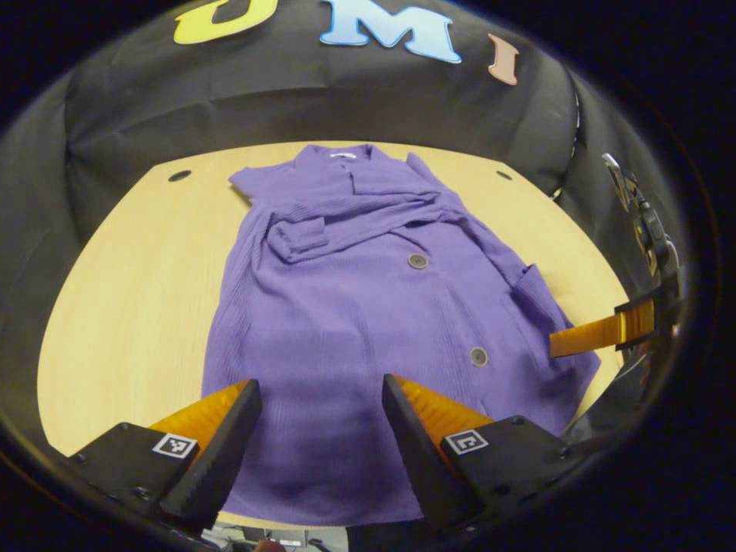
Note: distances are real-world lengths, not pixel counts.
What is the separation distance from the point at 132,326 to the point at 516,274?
0.472 metres

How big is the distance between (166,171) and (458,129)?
33.44 inches

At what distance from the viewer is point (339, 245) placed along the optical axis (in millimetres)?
275

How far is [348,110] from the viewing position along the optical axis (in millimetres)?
517

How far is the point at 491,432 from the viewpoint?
69mm

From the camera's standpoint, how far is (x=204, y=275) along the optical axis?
0.233 m

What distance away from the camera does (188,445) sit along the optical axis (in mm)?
49

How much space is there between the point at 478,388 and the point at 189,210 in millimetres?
480

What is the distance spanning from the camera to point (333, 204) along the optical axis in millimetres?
303

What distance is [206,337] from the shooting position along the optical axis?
0.185 metres

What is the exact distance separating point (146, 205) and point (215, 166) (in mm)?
195

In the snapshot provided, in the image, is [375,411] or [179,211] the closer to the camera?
[375,411]

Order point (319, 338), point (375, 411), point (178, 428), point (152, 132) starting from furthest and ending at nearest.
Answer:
point (152, 132) → point (319, 338) → point (375, 411) → point (178, 428)

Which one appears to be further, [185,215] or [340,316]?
[185,215]

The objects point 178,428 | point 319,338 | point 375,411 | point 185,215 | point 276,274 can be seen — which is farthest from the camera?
point 185,215

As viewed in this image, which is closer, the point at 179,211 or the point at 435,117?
the point at 179,211

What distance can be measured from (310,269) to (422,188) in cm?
23.3

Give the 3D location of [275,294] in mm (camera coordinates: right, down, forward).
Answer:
(-89, 21, 226)

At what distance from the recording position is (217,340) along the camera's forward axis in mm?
175

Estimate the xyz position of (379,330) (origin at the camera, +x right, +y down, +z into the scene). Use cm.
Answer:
(1.1, 5.6, 21.8)

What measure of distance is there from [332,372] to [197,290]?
175 millimetres

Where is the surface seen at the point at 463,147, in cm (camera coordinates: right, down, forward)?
(33.9, -47.2, 66.4)

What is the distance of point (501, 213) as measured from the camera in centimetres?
43.4
